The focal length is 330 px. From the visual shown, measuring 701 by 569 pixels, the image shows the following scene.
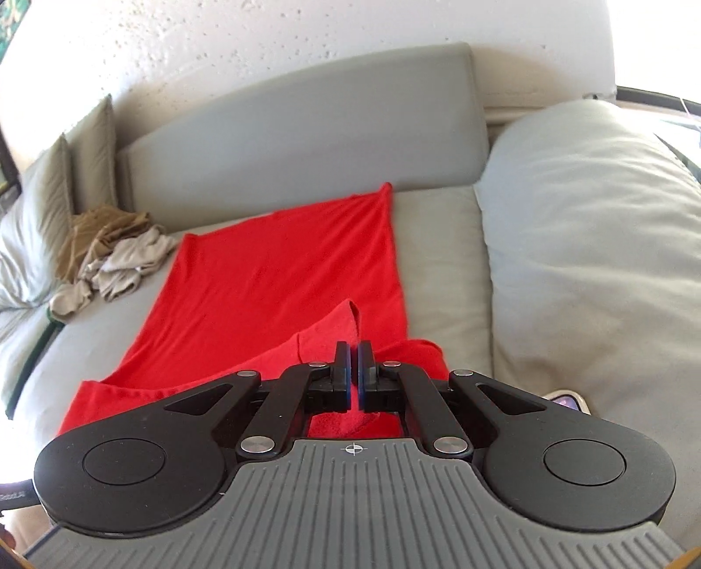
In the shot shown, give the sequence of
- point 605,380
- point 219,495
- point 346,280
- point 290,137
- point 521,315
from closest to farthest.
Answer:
point 219,495
point 605,380
point 521,315
point 346,280
point 290,137

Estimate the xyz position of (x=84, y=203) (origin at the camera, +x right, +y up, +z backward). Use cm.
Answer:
(-75.7, 21.2, -64.8)

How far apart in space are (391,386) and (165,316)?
17.03 inches

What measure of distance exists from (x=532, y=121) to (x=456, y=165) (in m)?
0.159

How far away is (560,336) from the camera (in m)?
0.219

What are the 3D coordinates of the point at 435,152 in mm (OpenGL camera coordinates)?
(123, 209, -498)

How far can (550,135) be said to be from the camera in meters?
0.389

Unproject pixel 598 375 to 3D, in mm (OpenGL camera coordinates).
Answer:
(166, -66, -177)

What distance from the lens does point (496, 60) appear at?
0.499 m

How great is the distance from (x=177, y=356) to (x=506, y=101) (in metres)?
0.722

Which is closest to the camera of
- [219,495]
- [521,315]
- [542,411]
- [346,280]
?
[219,495]

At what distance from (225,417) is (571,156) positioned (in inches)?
17.50

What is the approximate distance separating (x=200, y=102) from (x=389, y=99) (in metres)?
0.505

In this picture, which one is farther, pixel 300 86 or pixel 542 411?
pixel 300 86

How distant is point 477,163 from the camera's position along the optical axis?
48.5 centimetres

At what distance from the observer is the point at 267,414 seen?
0.070 metres

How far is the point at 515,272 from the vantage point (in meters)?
0.298

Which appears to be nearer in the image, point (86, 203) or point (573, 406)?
point (573, 406)

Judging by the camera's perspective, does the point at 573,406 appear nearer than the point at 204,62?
Yes

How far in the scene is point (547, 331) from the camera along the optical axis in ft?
0.756

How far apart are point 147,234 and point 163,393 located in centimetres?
42.8

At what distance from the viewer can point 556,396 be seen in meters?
0.192

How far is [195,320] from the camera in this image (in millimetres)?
394
